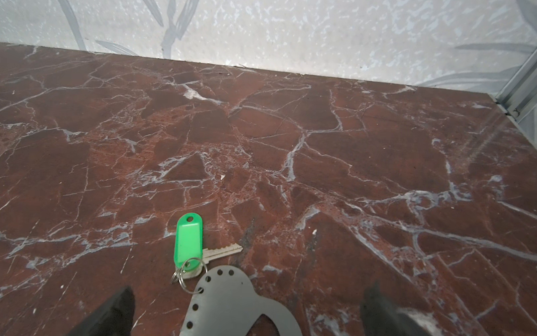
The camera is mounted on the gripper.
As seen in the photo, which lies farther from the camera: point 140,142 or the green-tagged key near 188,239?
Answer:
Point 140,142
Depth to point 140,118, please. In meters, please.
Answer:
~0.286 meters
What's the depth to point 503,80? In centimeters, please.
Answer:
~39.9 centimeters
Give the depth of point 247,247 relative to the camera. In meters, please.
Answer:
~0.185 meters
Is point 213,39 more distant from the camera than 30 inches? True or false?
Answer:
False
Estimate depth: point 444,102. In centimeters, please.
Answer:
~35.4 centimeters
